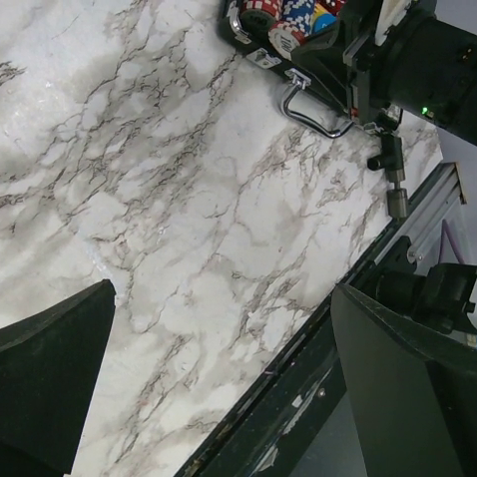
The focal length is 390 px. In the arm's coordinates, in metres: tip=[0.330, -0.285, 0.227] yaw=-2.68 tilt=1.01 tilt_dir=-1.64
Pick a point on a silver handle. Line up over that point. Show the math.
Silver handle: at (299, 80)
Spot straight below the gripper: (66, 257)
Offset right in the picture ~ 0.226 m
Offset up in the picture ~ 0.178 m
Picture right, in the arm's axes = (cos(yaw), sin(yaw)) = (cos(-2.68), sin(-2.68)) = (-0.895, -0.445)
Picture up, in the arm's axes = (-sin(yaw), cos(yaw)) = (0.445, -0.895)
Move = offset right * picture right + offset up * picture up = 0.226 * (-0.895, -0.445) + 0.178 * (0.445, -0.895) = (-0.123, -0.260) m
Target = tip + move = (0.330, -0.285) + (-0.123, -0.260) = (0.207, -0.545) m
Distance to move = sqrt((-0.123)**2 + (-0.260)**2) = 0.288 m
Lined up already (within 0.02 m)? 0.288 >= 0.02, so no
